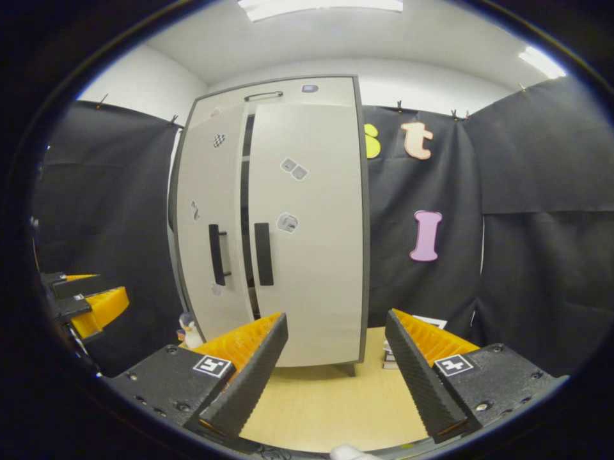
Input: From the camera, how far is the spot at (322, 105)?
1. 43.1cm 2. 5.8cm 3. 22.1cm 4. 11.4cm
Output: 1.
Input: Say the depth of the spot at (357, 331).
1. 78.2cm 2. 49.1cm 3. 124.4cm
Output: 2.
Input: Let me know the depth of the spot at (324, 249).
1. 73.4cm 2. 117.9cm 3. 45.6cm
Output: 3.
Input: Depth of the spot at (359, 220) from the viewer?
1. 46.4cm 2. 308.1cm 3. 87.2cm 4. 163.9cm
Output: 1.
